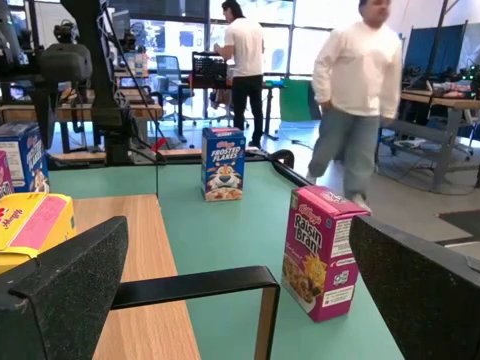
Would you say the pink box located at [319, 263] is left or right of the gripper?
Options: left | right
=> right
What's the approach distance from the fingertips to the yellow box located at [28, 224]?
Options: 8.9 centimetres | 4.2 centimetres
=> 4.2 centimetres
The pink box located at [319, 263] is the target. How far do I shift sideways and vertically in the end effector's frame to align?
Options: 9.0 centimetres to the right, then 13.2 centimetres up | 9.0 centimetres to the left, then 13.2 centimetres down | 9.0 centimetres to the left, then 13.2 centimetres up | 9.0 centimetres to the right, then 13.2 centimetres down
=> 9.0 centimetres to the right, then 13.2 centimetres down
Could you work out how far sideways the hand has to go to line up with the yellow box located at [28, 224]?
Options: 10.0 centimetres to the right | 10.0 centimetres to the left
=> 10.0 centimetres to the left
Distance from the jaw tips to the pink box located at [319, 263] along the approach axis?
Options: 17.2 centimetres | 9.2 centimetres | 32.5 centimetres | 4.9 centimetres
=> 17.2 centimetres
